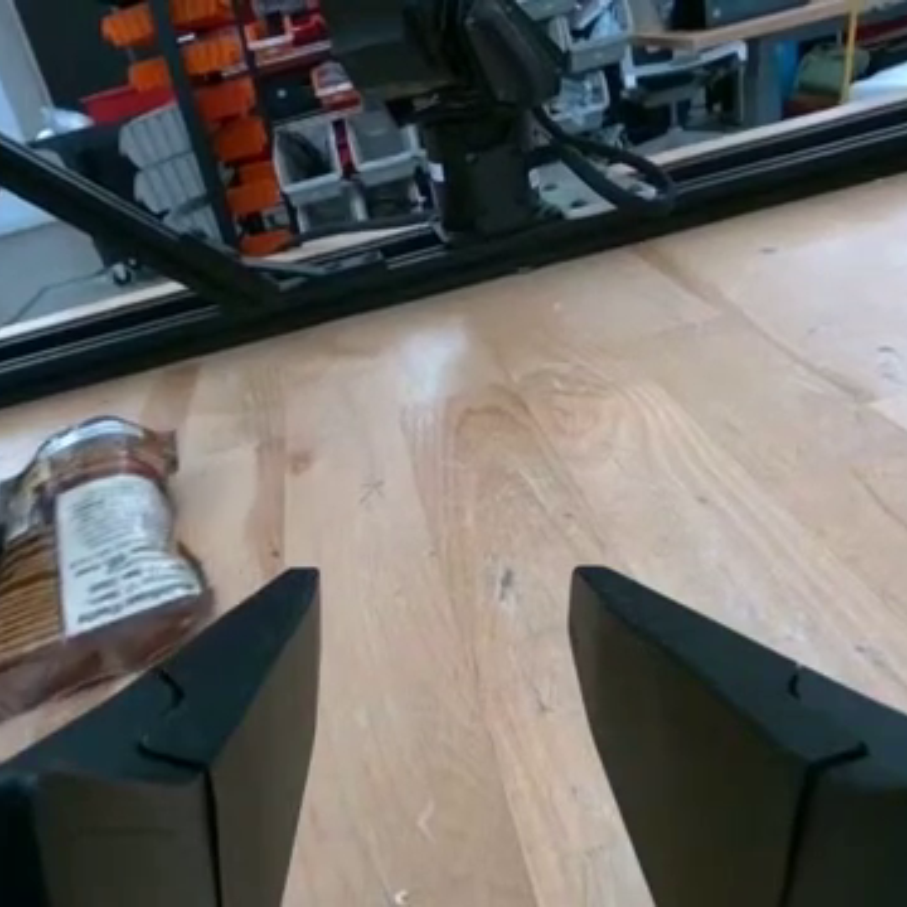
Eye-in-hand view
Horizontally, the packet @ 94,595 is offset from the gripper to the left.
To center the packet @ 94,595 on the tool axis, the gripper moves 3.4 in left and 2.4 in down.
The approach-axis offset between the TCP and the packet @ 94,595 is 4.1 in.
